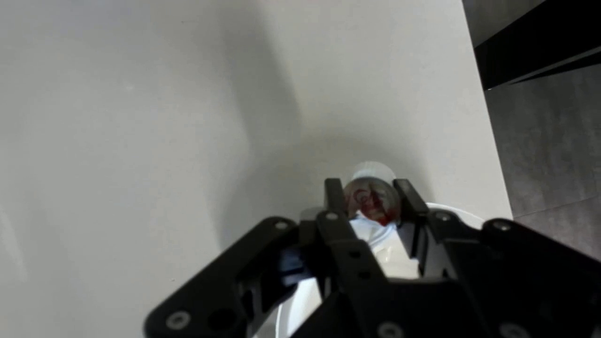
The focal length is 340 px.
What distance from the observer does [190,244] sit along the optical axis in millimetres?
254

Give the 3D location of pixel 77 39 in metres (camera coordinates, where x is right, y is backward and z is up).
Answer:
(-0.160, -0.245, 0.093)

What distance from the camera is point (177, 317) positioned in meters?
0.08

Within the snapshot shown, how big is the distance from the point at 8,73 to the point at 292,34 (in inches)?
8.14

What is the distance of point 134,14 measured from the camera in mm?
242

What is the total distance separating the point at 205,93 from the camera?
0.24 meters

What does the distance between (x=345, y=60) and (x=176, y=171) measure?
14.4cm

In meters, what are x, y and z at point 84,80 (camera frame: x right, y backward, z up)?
(-0.156, -0.247, 0.064)

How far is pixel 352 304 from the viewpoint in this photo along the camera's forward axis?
76mm

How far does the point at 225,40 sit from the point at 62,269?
0.687 feet

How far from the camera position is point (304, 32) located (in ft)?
0.79

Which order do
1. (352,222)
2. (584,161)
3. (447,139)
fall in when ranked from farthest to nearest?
1. (584,161)
2. (447,139)
3. (352,222)

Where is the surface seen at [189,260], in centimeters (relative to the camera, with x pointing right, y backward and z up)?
(-8.3, -25.5, -6.7)

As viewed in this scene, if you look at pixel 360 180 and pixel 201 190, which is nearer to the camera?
pixel 360 180

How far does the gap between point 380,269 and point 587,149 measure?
1340 millimetres

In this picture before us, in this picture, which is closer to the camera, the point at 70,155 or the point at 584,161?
the point at 70,155

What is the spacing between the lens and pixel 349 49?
0.785 ft

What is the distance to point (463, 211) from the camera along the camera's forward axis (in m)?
0.24

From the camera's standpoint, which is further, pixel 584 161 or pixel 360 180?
pixel 584 161

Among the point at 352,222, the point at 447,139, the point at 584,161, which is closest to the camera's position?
the point at 352,222

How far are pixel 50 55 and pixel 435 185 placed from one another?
0.29 metres

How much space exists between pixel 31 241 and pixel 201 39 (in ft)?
0.65

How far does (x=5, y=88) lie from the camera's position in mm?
249
